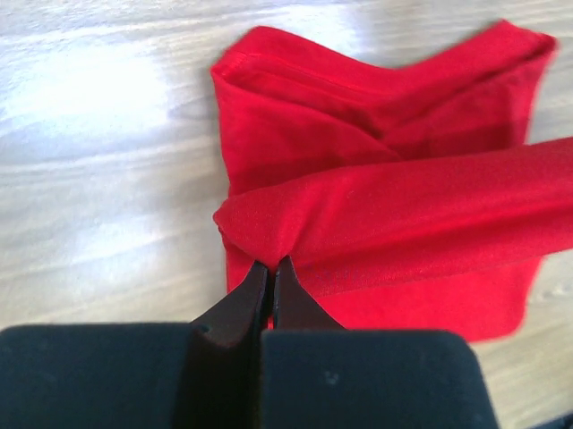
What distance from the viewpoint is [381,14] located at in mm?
191

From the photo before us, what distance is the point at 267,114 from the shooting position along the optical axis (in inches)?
7.55

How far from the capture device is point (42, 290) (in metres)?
0.200

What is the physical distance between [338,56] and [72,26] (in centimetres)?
13.0

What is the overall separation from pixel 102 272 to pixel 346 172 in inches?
6.03

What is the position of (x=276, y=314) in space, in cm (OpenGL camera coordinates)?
(-0.3, -2.3, -8.5)

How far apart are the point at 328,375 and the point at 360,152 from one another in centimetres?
19.1

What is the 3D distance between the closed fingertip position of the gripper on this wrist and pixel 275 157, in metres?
0.073

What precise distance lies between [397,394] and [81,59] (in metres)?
0.196

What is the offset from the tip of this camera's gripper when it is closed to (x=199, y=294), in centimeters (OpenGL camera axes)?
(-5.2, -3.2, -7.7)

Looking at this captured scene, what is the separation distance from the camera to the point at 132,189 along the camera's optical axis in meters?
0.193

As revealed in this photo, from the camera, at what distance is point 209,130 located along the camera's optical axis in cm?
19.1

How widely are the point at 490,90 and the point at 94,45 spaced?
0.226 meters

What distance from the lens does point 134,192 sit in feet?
0.634

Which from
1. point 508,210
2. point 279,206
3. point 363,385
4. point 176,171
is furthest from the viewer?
point 176,171

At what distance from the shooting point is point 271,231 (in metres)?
0.137

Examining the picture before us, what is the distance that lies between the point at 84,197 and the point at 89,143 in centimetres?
2.9

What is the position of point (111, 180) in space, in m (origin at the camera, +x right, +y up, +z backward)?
(-0.096, 0.021, -0.188)

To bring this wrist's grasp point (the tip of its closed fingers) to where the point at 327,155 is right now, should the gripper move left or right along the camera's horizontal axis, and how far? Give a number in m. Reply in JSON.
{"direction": "right", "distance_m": 0.028}

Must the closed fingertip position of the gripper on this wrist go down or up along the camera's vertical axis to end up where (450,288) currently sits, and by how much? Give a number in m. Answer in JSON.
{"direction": "down", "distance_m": 0.038}

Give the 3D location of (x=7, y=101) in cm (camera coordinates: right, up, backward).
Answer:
(-13.3, 5.6, -16.4)

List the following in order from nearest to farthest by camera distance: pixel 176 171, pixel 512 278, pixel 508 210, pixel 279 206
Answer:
1. pixel 279 206
2. pixel 508 210
3. pixel 176 171
4. pixel 512 278

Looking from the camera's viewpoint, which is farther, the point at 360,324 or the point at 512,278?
the point at 512,278

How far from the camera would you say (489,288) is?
284 mm

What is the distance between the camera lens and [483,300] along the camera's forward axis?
287mm

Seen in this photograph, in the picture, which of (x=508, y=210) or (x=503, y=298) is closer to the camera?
(x=508, y=210)

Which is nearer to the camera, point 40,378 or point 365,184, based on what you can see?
point 40,378
